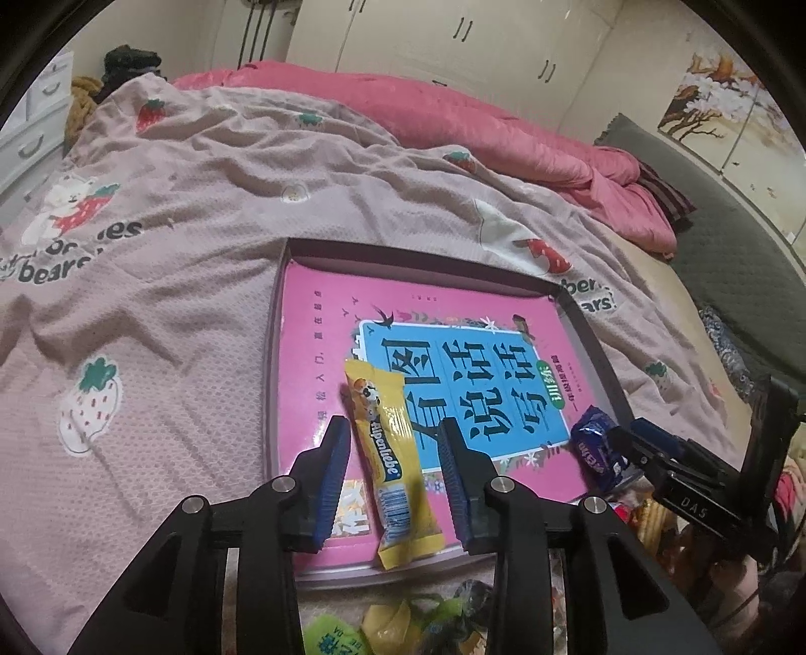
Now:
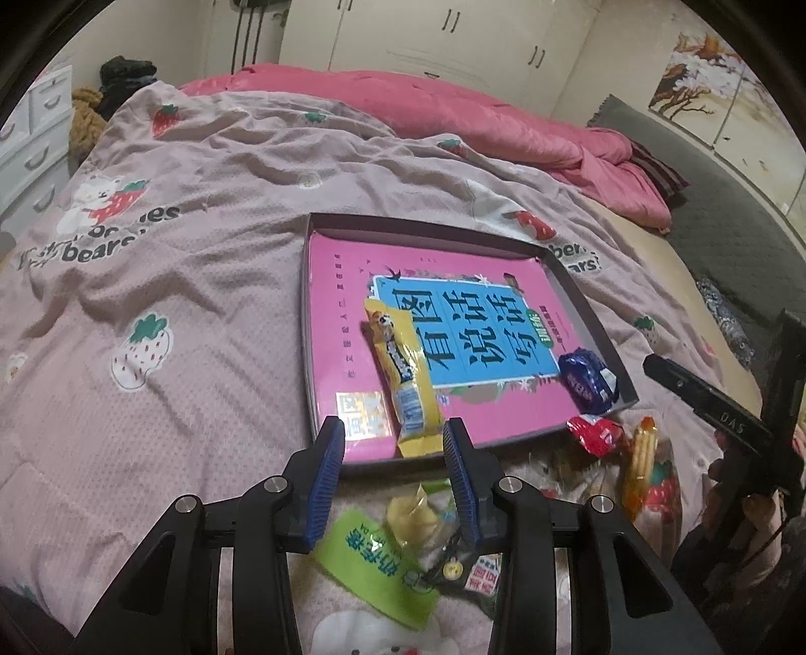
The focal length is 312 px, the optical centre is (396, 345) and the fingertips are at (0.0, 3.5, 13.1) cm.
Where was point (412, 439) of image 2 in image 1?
[395, 546]
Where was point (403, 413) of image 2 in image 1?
[387, 518]
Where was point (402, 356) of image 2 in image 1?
[389, 446]
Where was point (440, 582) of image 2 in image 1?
out of view
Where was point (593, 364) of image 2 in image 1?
[607, 429]
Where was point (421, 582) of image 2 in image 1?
out of view
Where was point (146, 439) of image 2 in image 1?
[95, 515]
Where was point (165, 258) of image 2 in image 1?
[118, 288]
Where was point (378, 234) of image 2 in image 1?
[368, 265]
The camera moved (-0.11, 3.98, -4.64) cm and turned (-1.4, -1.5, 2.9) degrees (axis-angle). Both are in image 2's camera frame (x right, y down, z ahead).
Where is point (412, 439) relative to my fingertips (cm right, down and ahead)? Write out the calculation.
Match in image 1: (395, 546)
Lens distortion: too large to triangulate
Depth by eye ~ 18.1 cm
Right of the camera = (x - centre x) * depth / focal length = (412 - 396) * 18.1 / 312 = 0.9 cm
Down from the camera = (y - centre y) * depth / focal length = (439 - 345) * 18.1 / 312 = 5.5 cm
Offset = (right, down, depth) - fingertips = (0.9, 5.5, 18.1) - (0.0, 3.5, 13.1) = (0.9, 2.0, 5.0) cm
Would closing now pinch that exact spot? no
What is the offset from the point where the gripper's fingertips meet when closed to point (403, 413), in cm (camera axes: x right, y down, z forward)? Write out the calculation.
Match in image 1: (387, 518)
Lens distortion: too large to triangulate
Depth by eye ~ 18.4 cm
Right of the camera = (x - centre x) * depth / focal length = (403 - 396) * 18.4 / 312 = 0.4 cm
Down from the camera = (y - centre y) * depth / focal length = (413 - 345) * 18.4 / 312 = 4.0 cm
Offset = (right, down, depth) - fingertips = (0.4, 4.0, 18.4) - (0.0, 3.5, 13.1) = (0.4, 0.5, 5.3) cm
Would closing now pinch that exact spot? no
